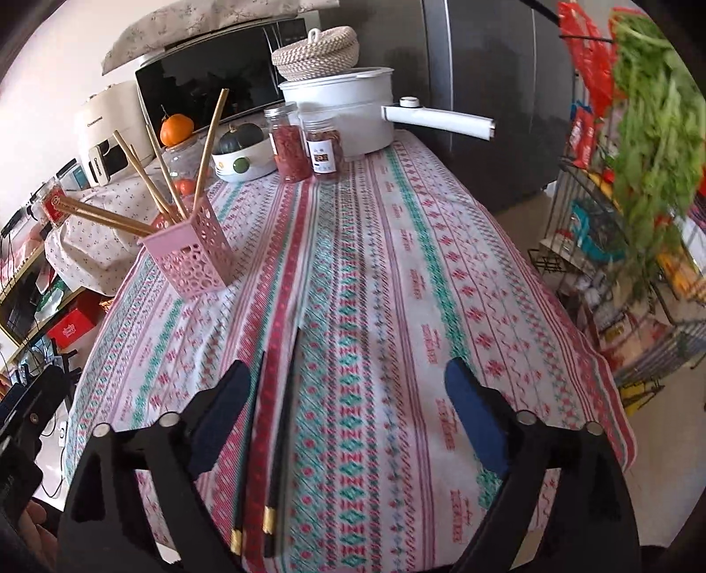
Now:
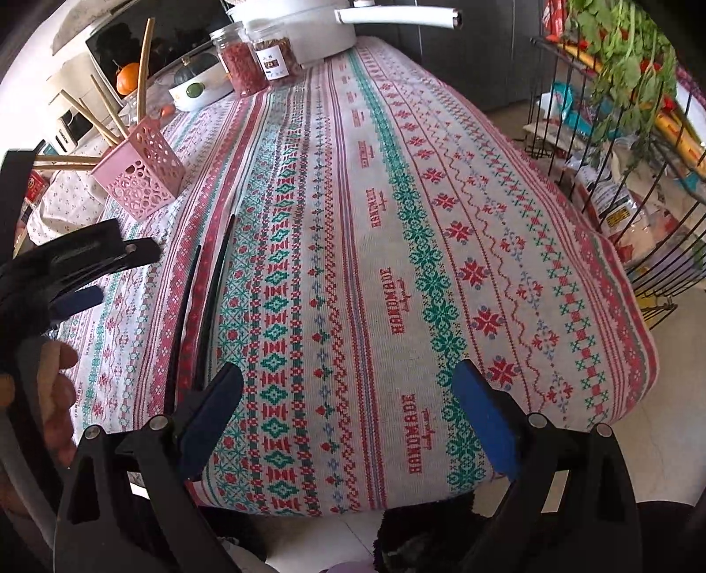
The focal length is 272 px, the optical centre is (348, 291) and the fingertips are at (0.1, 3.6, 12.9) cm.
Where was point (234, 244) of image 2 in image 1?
[303, 359]
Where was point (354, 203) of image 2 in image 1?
[412, 337]
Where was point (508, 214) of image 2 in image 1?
[530, 351]
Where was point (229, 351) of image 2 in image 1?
[306, 457]
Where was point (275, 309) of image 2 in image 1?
[350, 426]
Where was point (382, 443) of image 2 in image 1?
[436, 523]
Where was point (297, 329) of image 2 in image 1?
[371, 444]
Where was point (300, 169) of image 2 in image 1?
[360, 292]
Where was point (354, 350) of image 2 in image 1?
[418, 461]
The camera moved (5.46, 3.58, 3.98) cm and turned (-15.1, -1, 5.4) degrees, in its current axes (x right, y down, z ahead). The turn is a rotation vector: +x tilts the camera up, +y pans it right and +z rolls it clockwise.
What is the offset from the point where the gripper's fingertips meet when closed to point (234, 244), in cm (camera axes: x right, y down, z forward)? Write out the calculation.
Match in image 1: (303, 359)
Lens distortion: too large to triangulate
Estimated depth ≈ 19.1 cm
Right of the camera ≈ -8.6 cm
Down from the camera ≈ -3.5 cm
From the fingertips = (right, down, depth) - fingertips = (-8.6, -3.5, 19.1) - (0.1, 3.6, 12.9) = (-8.7, -7.1, 6.2) cm
Would closing now pinch that exact spot? no
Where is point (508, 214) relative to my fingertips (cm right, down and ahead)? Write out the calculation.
Match in image 1: (530, 351)
Lens distortion: too large to triangulate
Estimated depth ≈ 14.9 cm
Right of the camera ≈ 10.3 cm
Down from the camera ≈ -4.9 cm
From the fingertips = (right, down, depth) - fingertips = (10.3, -4.9, 14.9) - (0.1, 3.6, 12.9) = (10.2, -8.5, 2.0) cm
Would closing now pinch that exact spot? no
